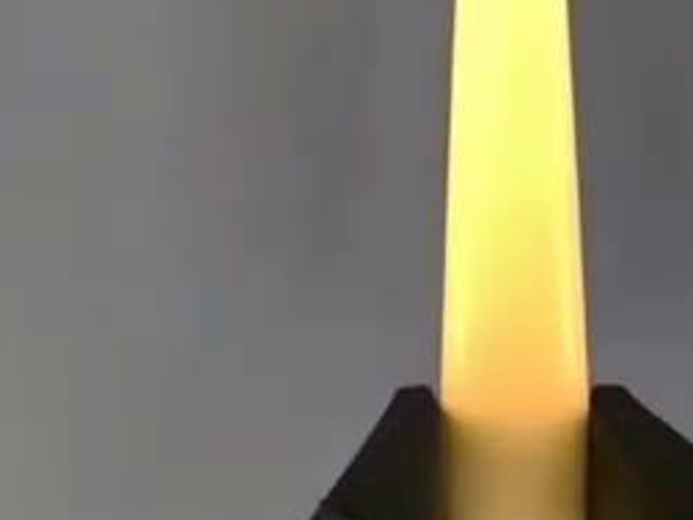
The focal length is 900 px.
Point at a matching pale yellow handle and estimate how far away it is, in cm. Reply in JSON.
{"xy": [515, 386], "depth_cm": 9.9}
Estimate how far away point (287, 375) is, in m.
0.135
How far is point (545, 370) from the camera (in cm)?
9.8
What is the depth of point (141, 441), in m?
0.144
